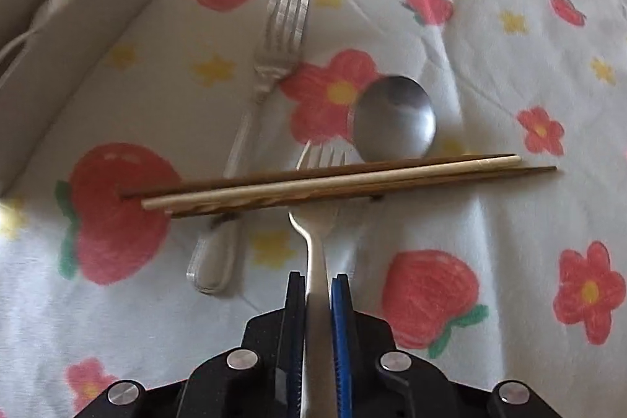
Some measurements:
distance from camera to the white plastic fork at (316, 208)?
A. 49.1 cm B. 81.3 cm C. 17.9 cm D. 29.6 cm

C. 17.9 cm

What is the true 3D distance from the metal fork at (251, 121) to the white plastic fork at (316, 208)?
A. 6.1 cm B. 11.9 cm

A. 6.1 cm

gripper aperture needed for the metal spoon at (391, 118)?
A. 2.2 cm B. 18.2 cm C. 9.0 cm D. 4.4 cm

D. 4.4 cm

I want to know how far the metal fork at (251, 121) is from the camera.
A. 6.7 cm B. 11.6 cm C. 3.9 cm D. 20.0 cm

D. 20.0 cm

